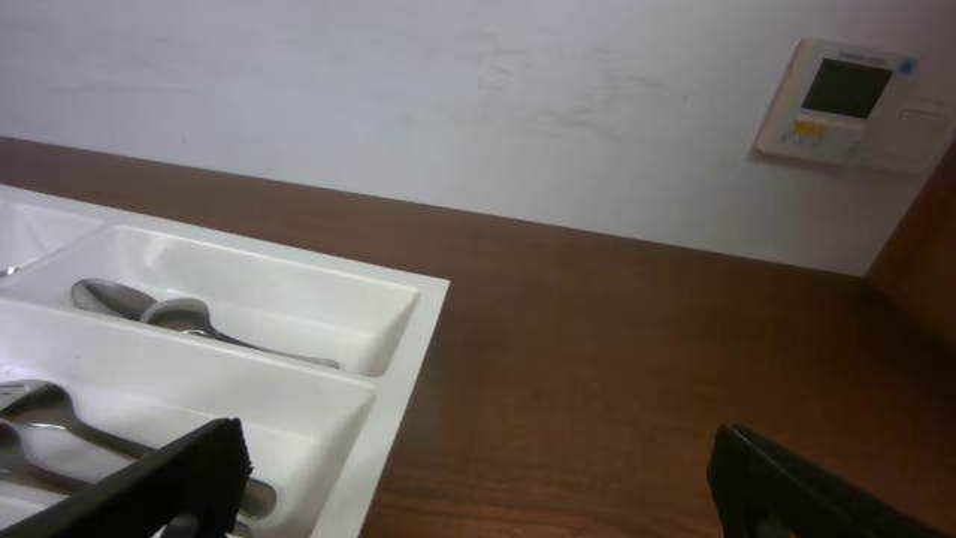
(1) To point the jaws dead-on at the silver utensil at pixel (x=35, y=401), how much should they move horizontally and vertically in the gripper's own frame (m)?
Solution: left 0.246, then down 0.108
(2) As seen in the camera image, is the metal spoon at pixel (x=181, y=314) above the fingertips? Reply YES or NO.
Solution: YES.
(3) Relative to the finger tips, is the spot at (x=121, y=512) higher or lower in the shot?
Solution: Lower.
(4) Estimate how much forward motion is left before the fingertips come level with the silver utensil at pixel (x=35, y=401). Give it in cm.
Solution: 13.9
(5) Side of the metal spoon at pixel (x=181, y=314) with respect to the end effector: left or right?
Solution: left
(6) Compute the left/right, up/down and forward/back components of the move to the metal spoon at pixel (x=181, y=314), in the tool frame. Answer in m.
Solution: left 0.209, then down 0.102, then forward 0.224
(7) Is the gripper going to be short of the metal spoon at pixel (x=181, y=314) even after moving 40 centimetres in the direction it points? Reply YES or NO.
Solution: NO.
